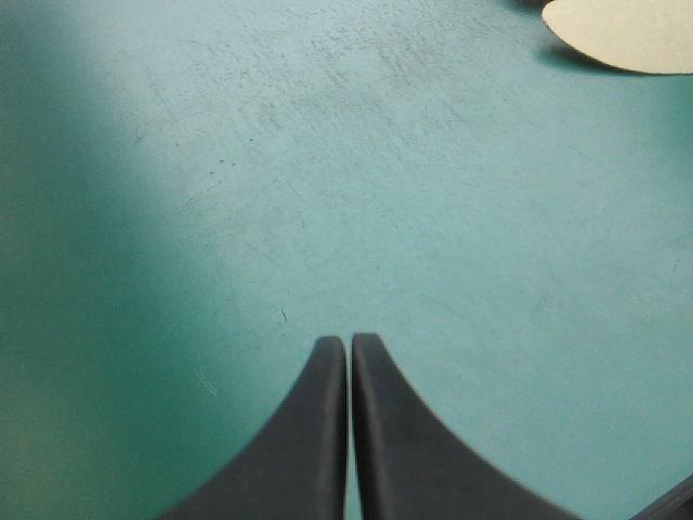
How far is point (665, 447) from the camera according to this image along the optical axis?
0.805 feet

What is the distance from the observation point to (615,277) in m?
0.30

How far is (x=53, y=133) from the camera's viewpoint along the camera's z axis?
0.45m

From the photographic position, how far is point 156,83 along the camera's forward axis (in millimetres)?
483

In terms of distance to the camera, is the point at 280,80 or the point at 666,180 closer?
the point at 666,180

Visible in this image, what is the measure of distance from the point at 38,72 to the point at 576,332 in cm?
51.6

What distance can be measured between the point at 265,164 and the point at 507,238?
7.12 inches

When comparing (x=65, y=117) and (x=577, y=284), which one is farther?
(x=65, y=117)

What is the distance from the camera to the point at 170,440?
0.885 ft

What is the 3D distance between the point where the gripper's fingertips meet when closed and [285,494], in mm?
58

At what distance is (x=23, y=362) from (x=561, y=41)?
0.46m

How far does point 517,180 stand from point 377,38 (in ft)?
0.70

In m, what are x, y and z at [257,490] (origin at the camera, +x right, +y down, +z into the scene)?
(-0.010, 0.031, 0.064)

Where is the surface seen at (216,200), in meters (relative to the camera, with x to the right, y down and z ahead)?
(-0.089, -0.023, 0.378)

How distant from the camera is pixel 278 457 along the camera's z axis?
72 mm

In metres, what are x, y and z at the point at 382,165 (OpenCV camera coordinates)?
(0.029, -0.049, 0.385)

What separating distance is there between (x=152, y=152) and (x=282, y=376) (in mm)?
226

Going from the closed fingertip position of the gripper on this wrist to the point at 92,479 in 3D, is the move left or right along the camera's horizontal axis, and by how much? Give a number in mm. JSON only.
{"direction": "left", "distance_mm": 122}

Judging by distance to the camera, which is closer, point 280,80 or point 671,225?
point 671,225

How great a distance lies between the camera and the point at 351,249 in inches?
13.26

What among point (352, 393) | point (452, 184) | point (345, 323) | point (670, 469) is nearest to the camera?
point (352, 393)

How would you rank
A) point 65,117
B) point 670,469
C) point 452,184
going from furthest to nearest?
point 65,117 > point 452,184 > point 670,469

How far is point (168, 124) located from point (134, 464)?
10.76 inches

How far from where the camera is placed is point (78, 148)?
1.416ft

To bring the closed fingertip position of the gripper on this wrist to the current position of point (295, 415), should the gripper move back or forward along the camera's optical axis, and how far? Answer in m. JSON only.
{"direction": "back", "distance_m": 0.036}

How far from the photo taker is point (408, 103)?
0.43m

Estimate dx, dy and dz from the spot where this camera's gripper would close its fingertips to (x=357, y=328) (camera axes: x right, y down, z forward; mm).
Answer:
(7, 22, 180)
